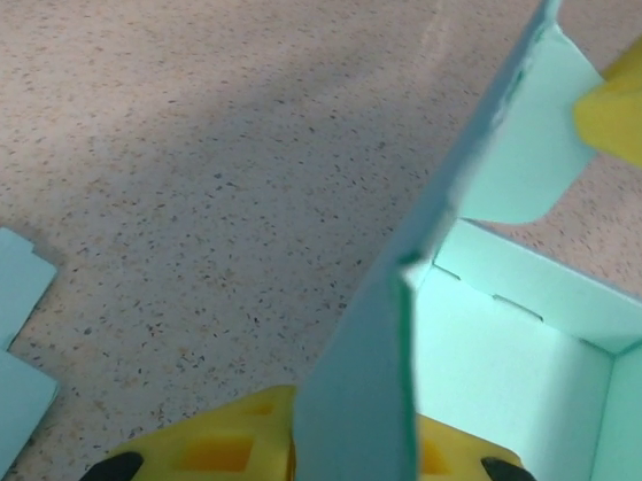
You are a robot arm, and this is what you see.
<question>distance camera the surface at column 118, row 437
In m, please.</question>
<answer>That's 0.179 meters.</answer>
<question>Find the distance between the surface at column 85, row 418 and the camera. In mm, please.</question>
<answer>Looks like 181 millimeters.</answer>
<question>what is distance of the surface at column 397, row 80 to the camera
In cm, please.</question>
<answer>Around 33.6 centimeters.</answer>
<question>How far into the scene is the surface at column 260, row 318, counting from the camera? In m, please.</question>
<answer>0.217 meters from the camera.</answer>
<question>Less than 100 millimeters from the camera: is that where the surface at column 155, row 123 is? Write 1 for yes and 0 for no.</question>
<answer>0</answer>
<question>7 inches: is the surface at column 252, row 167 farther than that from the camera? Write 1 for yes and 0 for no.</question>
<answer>1</answer>
